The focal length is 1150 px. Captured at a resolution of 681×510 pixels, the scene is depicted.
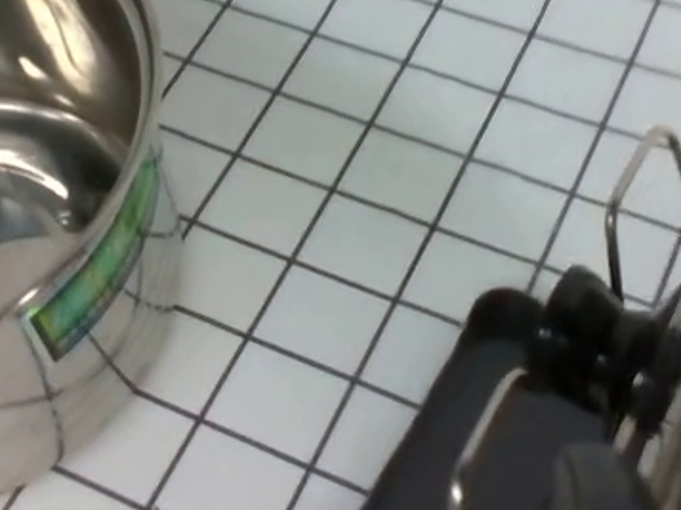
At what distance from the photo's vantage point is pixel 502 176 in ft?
1.65

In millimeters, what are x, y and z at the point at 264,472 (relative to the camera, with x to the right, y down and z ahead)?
(-29, 82, 442)

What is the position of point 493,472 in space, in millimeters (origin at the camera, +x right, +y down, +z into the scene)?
(57, 81, 435)

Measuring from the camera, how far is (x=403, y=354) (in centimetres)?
46.4

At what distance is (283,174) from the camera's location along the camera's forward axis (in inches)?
20.08

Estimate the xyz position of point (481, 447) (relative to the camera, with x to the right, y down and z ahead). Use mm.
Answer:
(53, 72, 438)

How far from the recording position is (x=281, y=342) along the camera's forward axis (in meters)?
0.47

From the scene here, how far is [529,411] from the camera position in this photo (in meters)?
0.45

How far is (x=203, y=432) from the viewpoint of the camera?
45.2 cm

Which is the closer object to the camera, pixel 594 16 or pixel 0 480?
pixel 0 480

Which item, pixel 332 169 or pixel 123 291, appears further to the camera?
pixel 332 169

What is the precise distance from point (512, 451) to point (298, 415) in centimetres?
8.3

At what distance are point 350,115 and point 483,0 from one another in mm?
92

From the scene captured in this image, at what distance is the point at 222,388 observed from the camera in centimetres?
46.0

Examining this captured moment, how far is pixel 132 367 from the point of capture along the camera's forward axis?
1.425 ft

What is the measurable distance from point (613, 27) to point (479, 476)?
0.748 ft

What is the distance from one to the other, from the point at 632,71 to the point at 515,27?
0.06 meters

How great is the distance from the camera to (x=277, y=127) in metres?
0.52

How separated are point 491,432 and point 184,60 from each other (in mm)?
231

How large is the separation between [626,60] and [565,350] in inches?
10.27

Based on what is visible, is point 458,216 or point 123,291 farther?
point 458,216
